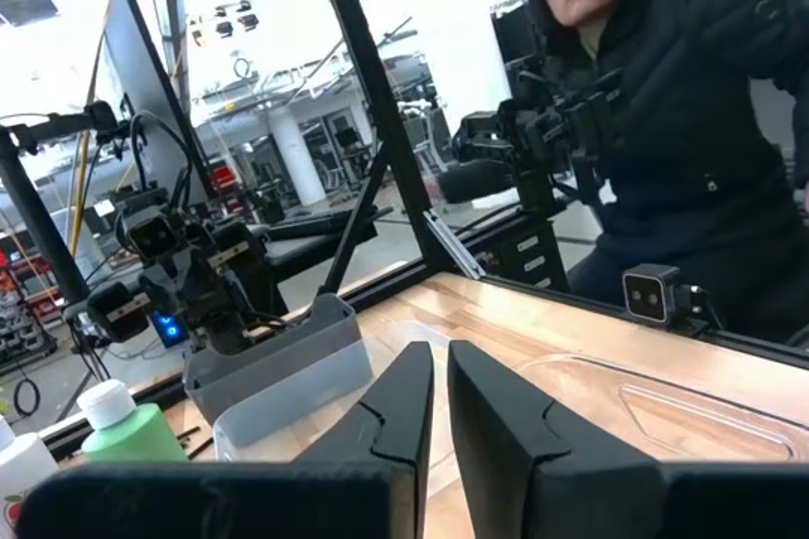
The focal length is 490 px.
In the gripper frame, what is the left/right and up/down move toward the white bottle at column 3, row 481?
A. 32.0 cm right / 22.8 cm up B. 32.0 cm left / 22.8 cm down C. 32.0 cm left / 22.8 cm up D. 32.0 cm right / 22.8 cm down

B

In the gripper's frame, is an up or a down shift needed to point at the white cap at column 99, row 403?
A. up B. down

B

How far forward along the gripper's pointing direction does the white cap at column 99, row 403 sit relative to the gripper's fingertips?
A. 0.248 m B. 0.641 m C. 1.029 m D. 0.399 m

A

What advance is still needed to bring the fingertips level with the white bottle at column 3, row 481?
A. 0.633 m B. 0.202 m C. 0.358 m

B

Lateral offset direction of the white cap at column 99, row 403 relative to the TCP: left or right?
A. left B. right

A

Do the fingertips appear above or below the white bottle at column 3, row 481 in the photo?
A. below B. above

B

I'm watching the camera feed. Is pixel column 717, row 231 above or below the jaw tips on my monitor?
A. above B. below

A

